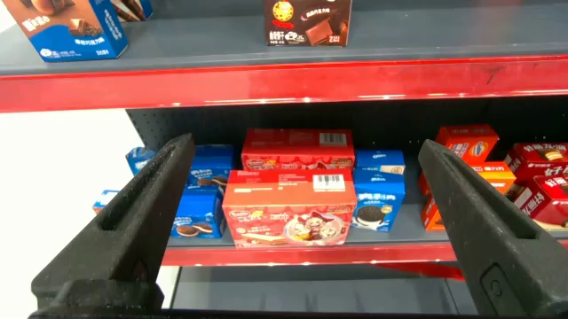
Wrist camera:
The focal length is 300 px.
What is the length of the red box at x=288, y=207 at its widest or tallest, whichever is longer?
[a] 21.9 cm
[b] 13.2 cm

[a] 21.9 cm

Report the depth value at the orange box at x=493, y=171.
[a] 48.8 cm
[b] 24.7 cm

[a] 48.8 cm

